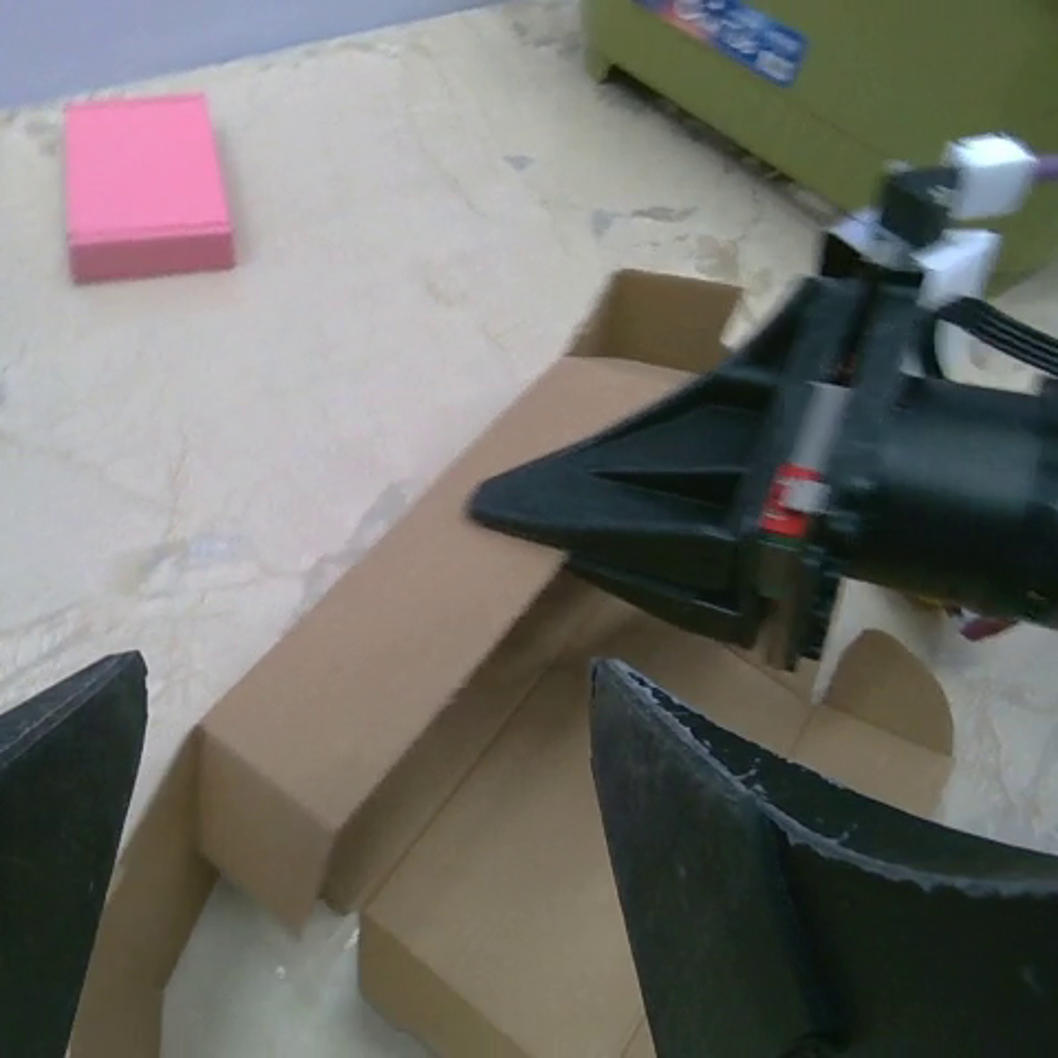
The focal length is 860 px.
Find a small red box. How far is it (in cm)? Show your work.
Position in the image: (144, 181)
Edges: (67, 194), (223, 179)
Span in the image = √((223 − 67)² + (194 − 179)²) = 157 px
Physical span ≈ 8.0 cm
Depth = focal length × physical span / span in the image = 860 × 8.0 / 157 = 43.8 cm
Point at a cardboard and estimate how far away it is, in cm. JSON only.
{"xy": [389, 772], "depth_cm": 21.1}
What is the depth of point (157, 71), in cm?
55.3
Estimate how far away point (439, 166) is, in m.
0.518
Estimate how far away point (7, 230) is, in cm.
45.9
